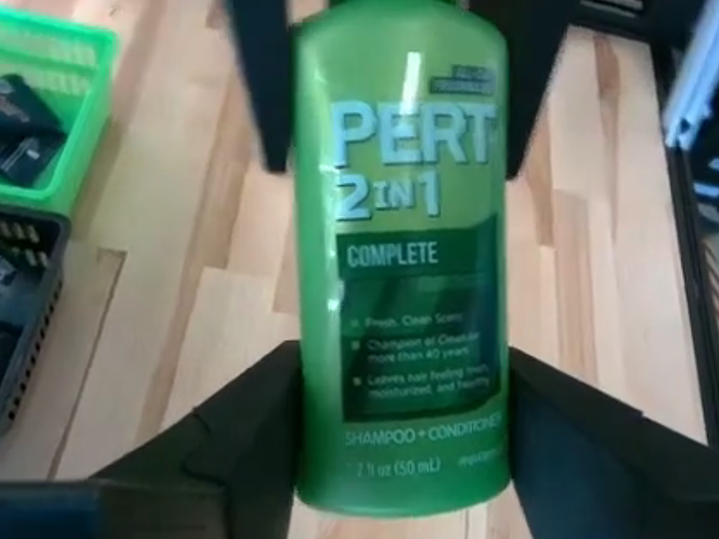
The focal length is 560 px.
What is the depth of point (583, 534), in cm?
7.3
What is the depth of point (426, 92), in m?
0.08
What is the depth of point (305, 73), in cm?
8.4
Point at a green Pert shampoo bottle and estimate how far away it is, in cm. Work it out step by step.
Position in the image: (400, 232)
Opposite edges: (298, 235), (503, 235)
Apparent span = 503 − 298 = 205 px
True span ≈ 3.2 cm
Distance = focal length × true span ÷ apparent span = 560 × 3.2 ÷ 205 = 8.7 cm
